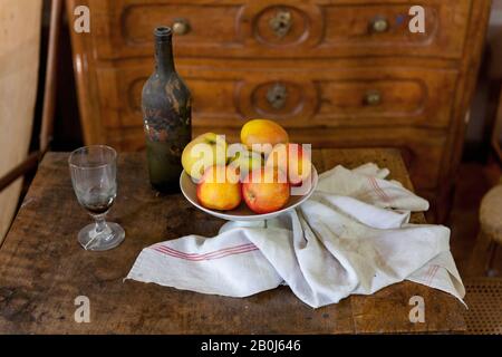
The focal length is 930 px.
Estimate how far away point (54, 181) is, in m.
1.675
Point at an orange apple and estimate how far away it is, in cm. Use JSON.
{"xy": [266, 190], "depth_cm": 143.6}
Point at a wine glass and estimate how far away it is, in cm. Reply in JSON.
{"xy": [96, 194], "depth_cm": 150.2}
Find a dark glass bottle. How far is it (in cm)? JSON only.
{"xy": [165, 116], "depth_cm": 155.1}
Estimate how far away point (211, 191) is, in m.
1.453
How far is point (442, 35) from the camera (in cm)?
204.7
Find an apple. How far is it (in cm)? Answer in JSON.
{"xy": [203, 154], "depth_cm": 149.8}
